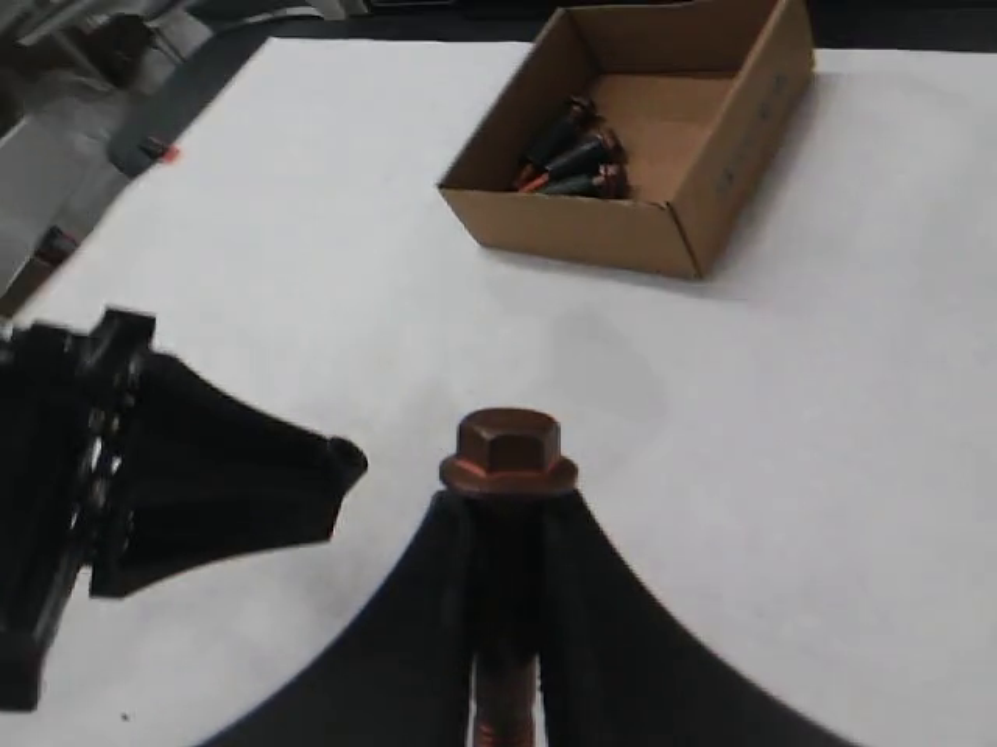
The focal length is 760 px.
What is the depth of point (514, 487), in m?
0.105
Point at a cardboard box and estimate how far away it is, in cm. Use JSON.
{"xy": [731, 125], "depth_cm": 34.5}
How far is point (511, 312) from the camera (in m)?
0.383
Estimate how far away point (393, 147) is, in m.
0.535
